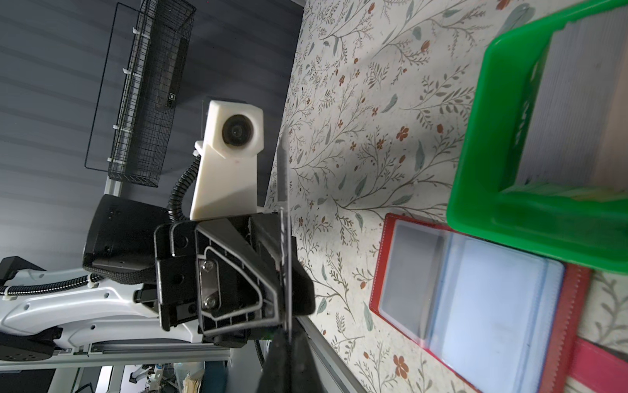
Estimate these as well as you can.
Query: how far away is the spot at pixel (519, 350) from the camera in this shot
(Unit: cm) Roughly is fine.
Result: Approximately 18 cm
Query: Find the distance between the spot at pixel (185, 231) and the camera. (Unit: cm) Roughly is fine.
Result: Approximately 16 cm
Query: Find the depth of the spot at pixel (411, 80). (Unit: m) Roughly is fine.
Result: Approximately 0.32 m
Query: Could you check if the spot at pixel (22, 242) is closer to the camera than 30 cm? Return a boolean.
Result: False
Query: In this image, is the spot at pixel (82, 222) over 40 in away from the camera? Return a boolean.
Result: False
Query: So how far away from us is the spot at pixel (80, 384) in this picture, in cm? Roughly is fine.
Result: Approximately 64 cm
